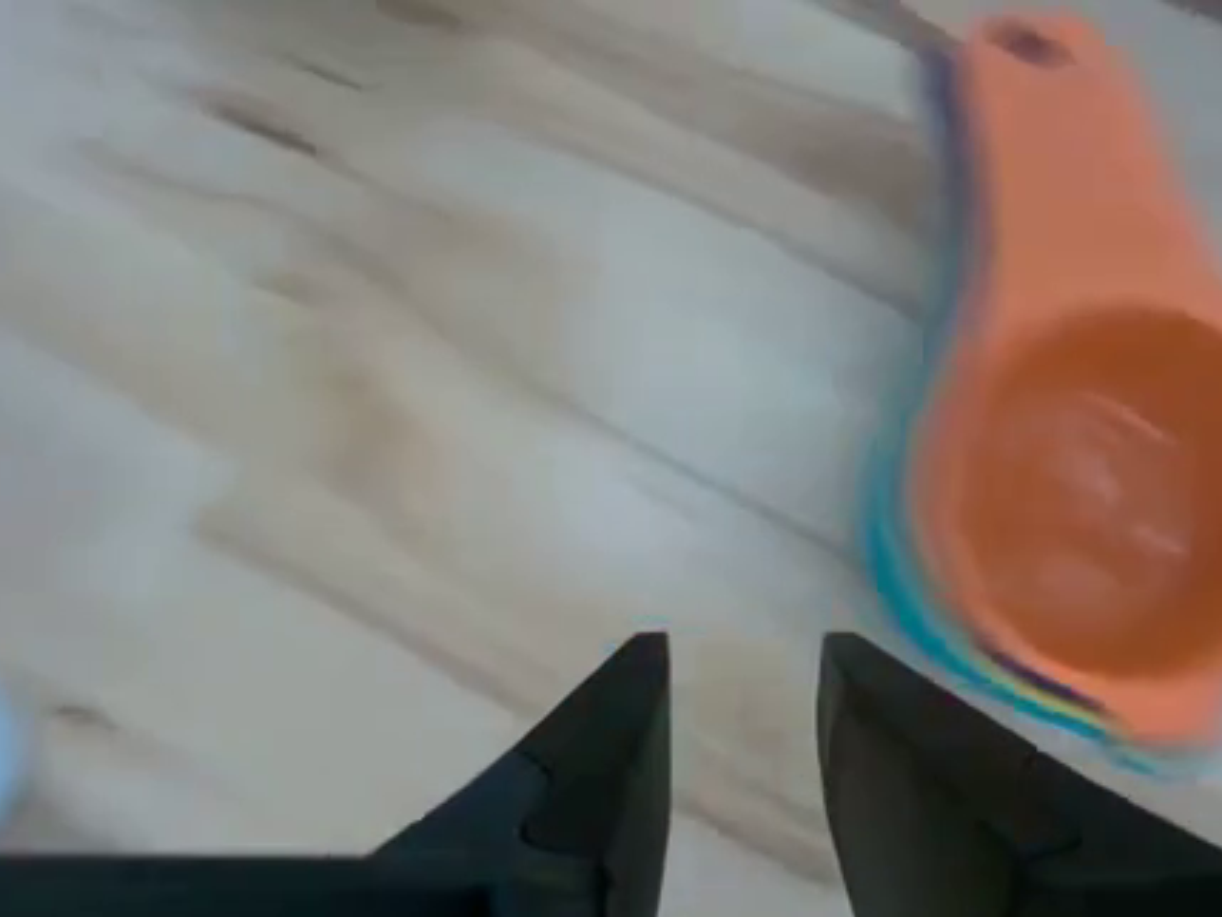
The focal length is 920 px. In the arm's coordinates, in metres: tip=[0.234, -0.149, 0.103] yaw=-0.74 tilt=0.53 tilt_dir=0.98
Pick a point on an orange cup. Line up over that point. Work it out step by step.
Orange cup: pixel (1140, 474)
Where the gripper would land: (742, 673)
Gap right in the image ≈ 0.072 m
Gap up in the image ≈ 0.036 m
Image right, in the arm's axes = (cos(yaw), sin(yaw)) = (cos(-0.74), sin(-0.74)) = (0.738, -0.674)
Image up, in the arm's axes = (-sin(yaw), cos(yaw)) = (0.674, 0.738)
Move = gap right × image right + gap up × image up = 0.072 × (0.738, -0.674) + 0.036 × (0.674, 0.738) = (0.077, -0.022) m
New position = tip + move = (0.234, -0.149) + (0.077, -0.022) = (0.311, -0.171) m
Distance to move = √(0.077² + (-0.022)²) = 0.080 m
Lined up before moving (within 0.02 m)? 0.080 ≥ 0.02, so no
